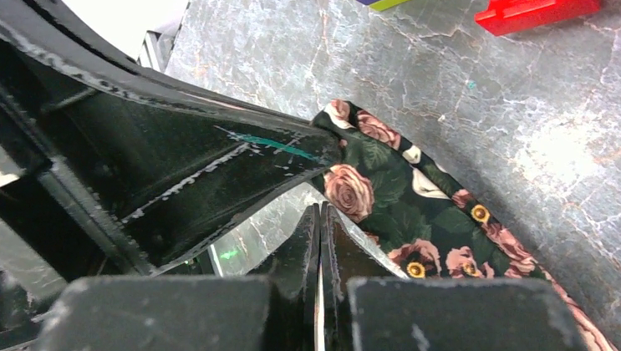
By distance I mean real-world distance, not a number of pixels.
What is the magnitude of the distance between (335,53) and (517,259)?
14.6 centimetres

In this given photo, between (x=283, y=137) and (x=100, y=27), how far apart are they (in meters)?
0.43

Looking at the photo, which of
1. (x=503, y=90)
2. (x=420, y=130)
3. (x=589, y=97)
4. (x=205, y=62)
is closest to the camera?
(x=589, y=97)

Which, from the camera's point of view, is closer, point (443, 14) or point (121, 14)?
point (443, 14)

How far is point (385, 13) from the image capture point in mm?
183

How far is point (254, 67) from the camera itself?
0.28 metres

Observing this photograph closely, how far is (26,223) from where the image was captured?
10.0 cm

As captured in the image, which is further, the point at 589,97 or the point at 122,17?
the point at 122,17

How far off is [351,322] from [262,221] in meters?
0.24

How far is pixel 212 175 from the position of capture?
12.9 centimetres

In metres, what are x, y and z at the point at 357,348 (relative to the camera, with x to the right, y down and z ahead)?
(0.004, 0.015, 0.031)

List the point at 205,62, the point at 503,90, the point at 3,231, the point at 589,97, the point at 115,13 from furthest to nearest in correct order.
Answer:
the point at 115,13 > the point at 205,62 > the point at 503,90 > the point at 589,97 > the point at 3,231

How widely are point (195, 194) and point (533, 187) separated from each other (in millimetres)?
125

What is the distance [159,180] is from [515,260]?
12.7cm

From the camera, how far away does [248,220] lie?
285 mm

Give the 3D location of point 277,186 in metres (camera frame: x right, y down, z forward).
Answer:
(-0.012, 0.004, 0.139)

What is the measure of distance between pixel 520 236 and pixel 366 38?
12.4cm

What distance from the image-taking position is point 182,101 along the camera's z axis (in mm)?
114

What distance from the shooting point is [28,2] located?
108mm

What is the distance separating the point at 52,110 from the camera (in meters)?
0.10

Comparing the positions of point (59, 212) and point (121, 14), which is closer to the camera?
point (59, 212)

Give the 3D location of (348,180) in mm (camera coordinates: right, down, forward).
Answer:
(15, 2, 142)

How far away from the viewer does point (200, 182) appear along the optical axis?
0.13 metres
